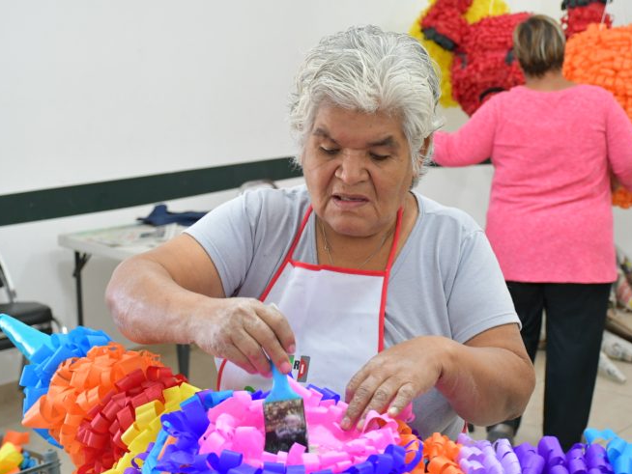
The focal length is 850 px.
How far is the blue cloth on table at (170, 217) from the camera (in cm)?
427.0
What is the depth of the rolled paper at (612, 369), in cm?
447.7
